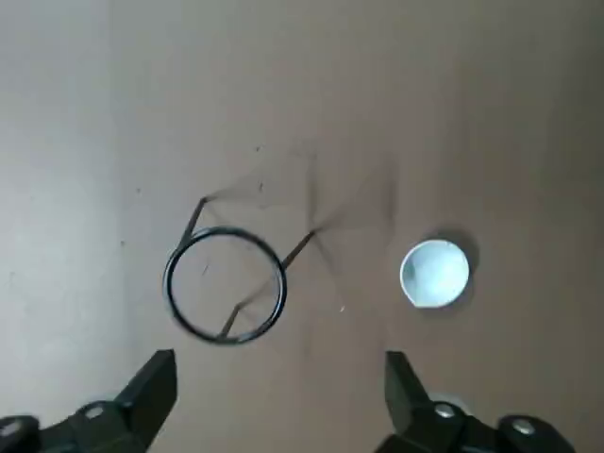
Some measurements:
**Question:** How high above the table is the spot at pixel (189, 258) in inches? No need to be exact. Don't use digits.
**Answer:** Zero inches

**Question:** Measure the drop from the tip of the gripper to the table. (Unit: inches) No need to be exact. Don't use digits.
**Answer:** Eight inches

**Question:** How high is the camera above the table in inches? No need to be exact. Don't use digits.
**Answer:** Fourteen inches

